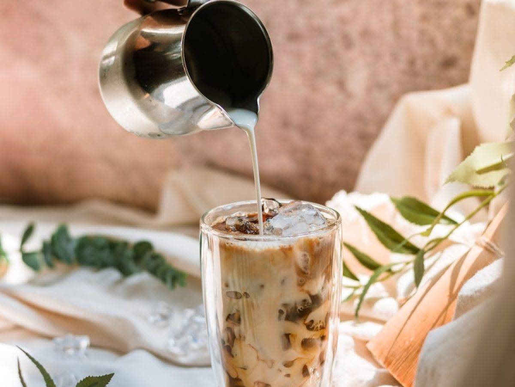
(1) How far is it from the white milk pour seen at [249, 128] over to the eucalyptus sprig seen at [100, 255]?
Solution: about 0.249 m
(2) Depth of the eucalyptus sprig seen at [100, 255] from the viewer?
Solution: about 0.704 m
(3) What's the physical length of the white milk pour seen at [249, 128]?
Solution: about 0.073 m
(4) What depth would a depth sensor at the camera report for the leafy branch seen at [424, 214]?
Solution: about 0.568 m
